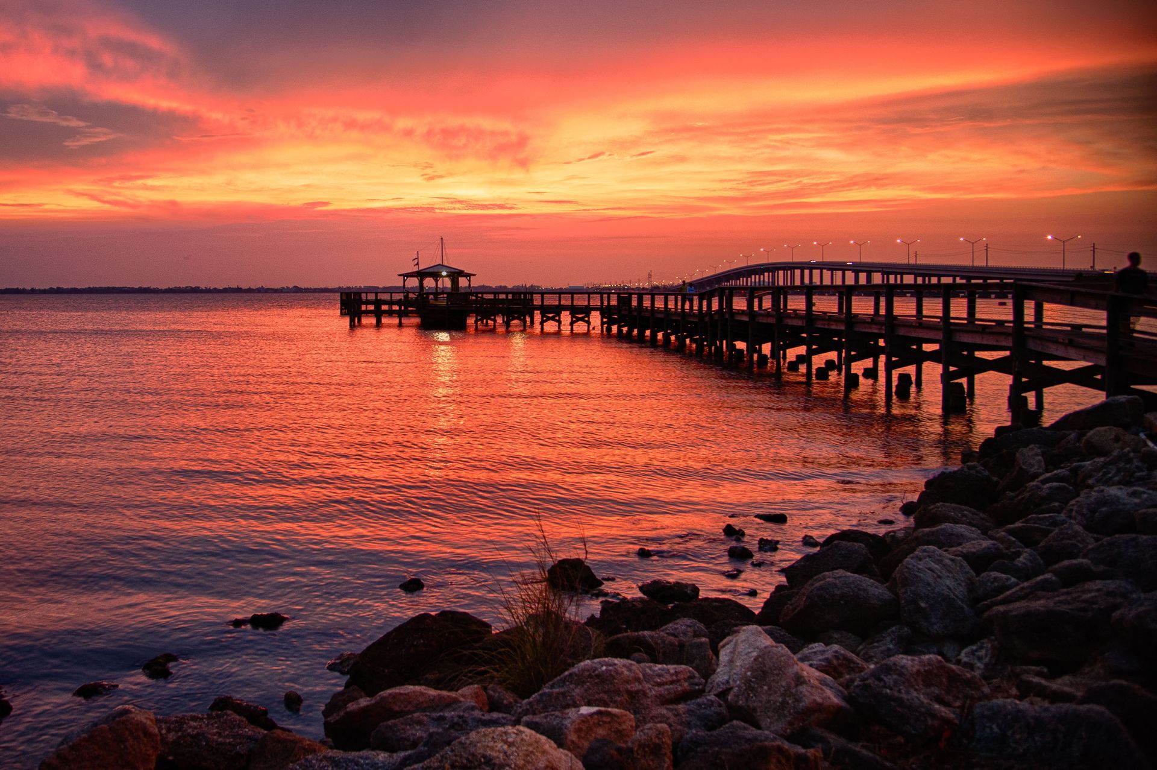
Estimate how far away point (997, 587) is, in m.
6.359
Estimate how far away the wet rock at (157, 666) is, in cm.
796.1
